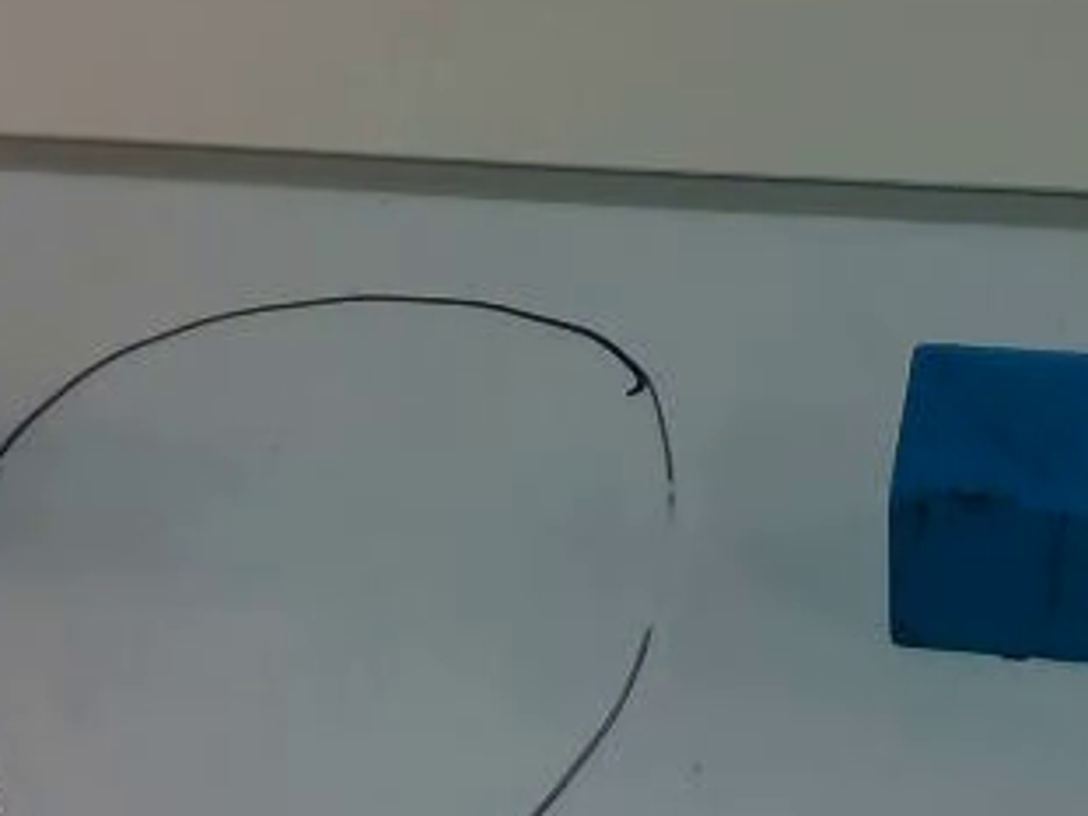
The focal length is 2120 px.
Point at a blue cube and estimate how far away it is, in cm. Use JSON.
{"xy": [1012, 499], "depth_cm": 44.2}
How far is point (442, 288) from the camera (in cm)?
57.7
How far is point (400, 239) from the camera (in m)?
0.59
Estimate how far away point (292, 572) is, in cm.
51.2
